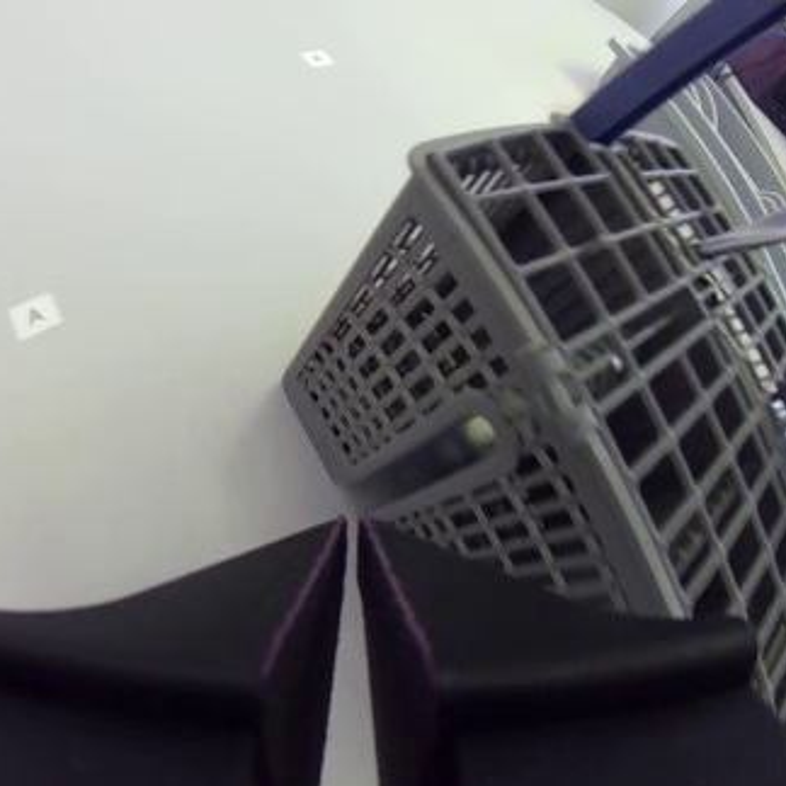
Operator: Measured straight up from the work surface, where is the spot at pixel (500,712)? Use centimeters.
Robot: roughly 14.7 cm
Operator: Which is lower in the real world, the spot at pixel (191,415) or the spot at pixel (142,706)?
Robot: the spot at pixel (191,415)
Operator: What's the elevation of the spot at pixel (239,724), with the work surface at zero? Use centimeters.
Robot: roughly 13.8 cm
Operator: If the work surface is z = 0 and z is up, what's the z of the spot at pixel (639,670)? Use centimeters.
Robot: roughly 15.3 cm
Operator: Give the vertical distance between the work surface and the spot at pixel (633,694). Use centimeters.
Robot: roughly 15.2 cm
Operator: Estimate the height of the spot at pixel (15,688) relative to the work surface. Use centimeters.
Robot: roughly 12.8 cm
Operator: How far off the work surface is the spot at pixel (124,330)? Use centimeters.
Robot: roughly 0.0 cm
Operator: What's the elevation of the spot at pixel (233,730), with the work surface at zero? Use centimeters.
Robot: roughly 13.8 cm
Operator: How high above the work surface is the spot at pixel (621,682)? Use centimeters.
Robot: roughly 15.2 cm
